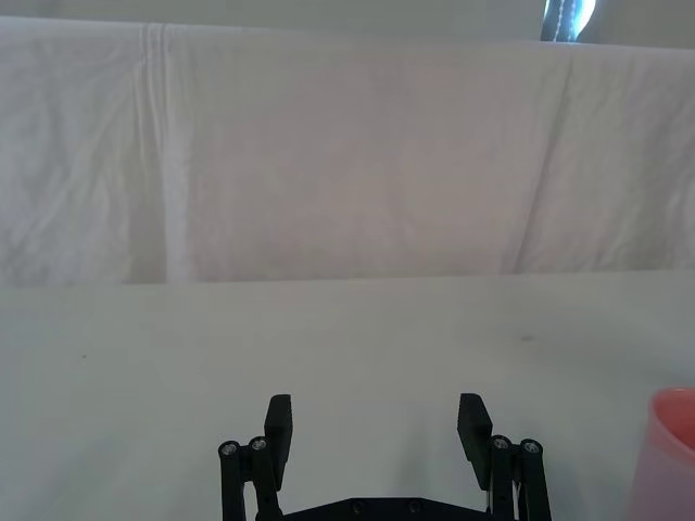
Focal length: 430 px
The depth at the point at (613, 293) is 56.4 centimeters.
The distance from the camera to the point at (342, 208) is 59.0 centimeters.
Straight-line distance, the point at (613, 293) to the point at (218, 488): 52.6 centimeters.
Seen from the camera, the point at (456, 45) lies at a depth of 51.2 centimeters.
The picture puts the point at (634, 321) at a depth of 50.2 centimeters.
Of the point at (218, 488) and the point at (523, 187), the one sitting further away is the point at (523, 187).
In camera coordinates, the point at (212, 480) has a depth of 29.6 centimeters.
